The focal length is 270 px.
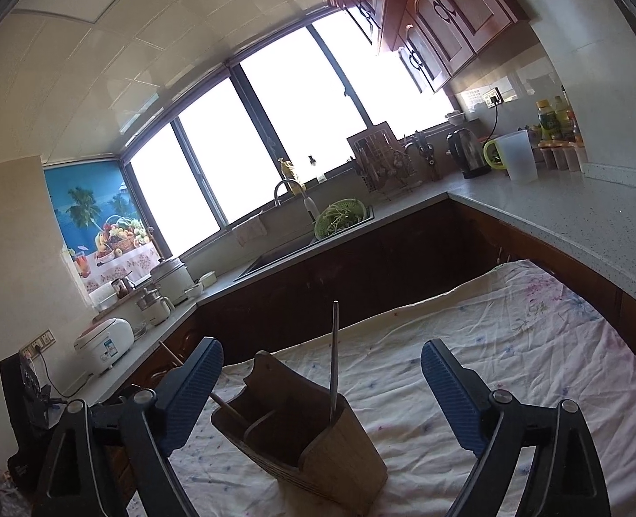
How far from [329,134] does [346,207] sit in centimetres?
66.4

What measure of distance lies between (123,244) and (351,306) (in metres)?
1.840

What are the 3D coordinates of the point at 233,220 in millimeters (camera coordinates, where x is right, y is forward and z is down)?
(-676, 2086, -306)

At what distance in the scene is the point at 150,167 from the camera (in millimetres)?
2032

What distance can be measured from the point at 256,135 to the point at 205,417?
6.156ft

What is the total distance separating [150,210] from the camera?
2.147 m

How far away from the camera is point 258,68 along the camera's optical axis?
5.478ft

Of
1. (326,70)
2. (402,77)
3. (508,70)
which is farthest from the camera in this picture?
(326,70)

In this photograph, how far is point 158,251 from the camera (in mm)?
2163

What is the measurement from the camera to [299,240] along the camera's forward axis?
1.698 meters

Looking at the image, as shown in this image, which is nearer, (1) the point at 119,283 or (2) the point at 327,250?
(2) the point at 327,250

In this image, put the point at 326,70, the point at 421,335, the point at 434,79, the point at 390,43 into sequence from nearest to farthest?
the point at 421,335 → the point at 434,79 → the point at 390,43 → the point at 326,70

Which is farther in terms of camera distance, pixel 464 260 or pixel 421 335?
pixel 464 260

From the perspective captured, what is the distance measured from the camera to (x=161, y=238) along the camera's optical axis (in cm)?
218.5

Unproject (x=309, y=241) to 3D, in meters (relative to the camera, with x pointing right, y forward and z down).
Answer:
(-0.048, 1.577, -0.101)

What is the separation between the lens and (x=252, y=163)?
75.71 inches

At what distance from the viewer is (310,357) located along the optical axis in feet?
1.662

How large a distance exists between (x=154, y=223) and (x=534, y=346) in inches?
103.74

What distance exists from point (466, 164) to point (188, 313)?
159.0 cm

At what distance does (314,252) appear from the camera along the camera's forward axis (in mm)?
1238

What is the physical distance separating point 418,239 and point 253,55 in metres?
1.820

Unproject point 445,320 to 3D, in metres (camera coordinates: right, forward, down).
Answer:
(0.216, 0.417, 0.104)

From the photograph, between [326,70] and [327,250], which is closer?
[327,250]
